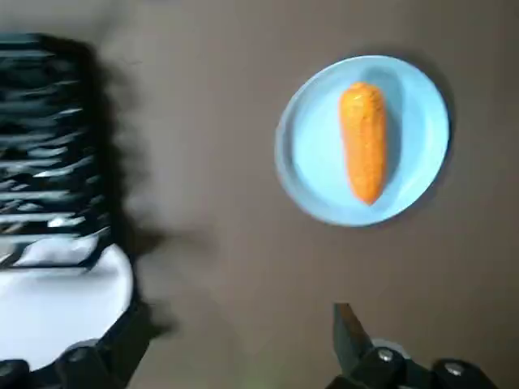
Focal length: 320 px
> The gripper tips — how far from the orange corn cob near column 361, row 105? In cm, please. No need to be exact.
23
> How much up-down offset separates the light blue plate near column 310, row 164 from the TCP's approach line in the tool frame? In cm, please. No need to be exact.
up: 7
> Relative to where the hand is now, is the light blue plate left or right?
right
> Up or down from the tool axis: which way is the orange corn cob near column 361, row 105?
up
